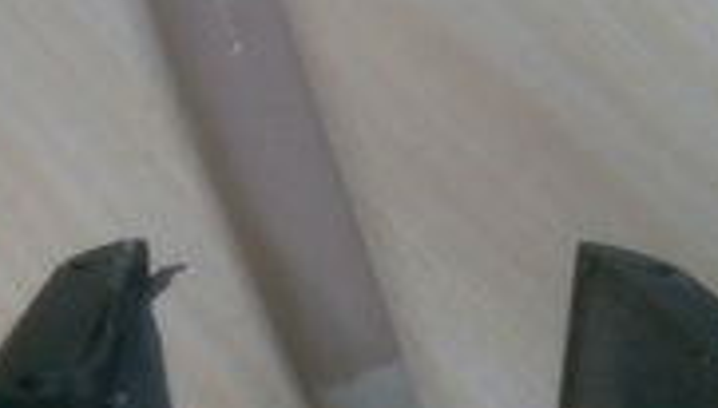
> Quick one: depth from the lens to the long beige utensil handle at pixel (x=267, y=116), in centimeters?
16.4 centimeters.
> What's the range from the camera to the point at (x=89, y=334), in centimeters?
That's 7.5 centimeters.
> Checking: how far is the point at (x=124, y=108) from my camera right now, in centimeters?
16.6 centimeters or so.
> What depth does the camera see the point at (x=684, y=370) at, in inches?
The camera is 3.2 inches from the point at (x=684, y=370).
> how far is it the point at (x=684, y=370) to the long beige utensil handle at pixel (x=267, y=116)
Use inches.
It's about 4.0 inches.
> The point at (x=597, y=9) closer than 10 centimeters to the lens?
nope
